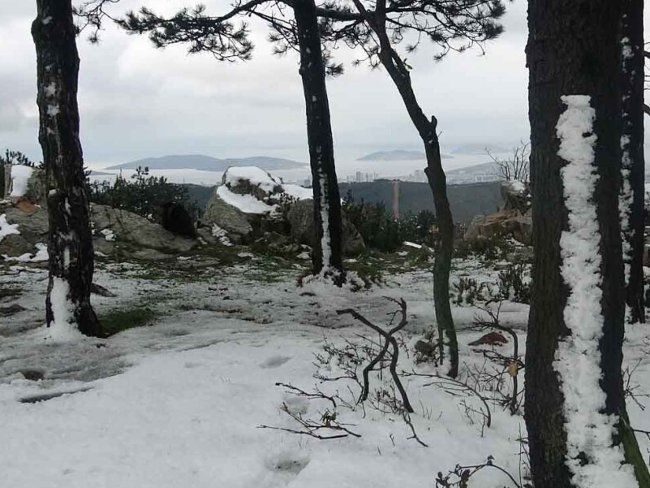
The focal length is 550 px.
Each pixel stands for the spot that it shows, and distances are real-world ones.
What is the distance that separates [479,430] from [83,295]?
379 cm

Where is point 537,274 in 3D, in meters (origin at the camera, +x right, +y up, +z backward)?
(0.77, -0.11, -1.93)

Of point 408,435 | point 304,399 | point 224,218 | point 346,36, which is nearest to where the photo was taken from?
point 408,435

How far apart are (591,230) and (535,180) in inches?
10.5

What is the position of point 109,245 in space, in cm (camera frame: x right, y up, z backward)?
(-383, -4, -1028)

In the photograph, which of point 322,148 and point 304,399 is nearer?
point 304,399

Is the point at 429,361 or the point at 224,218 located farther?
the point at 224,218

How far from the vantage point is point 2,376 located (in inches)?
161

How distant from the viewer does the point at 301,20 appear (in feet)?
26.4

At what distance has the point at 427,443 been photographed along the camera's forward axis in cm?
272

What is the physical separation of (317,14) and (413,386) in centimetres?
643

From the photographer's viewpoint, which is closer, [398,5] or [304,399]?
[304,399]

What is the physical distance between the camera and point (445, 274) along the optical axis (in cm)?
370

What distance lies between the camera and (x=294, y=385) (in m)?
3.66

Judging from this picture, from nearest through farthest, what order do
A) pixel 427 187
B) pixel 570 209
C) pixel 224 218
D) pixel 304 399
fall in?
pixel 570 209 → pixel 304 399 → pixel 224 218 → pixel 427 187

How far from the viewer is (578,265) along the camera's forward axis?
1801 millimetres

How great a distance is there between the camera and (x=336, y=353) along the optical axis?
427cm

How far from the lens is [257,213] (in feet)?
40.4

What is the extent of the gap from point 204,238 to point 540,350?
10.3m

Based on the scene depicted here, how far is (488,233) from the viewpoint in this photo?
1274cm

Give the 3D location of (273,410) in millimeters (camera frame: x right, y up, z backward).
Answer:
(-297, -971, -3244)

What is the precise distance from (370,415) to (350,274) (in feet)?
16.4

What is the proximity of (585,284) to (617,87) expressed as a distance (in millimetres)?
670
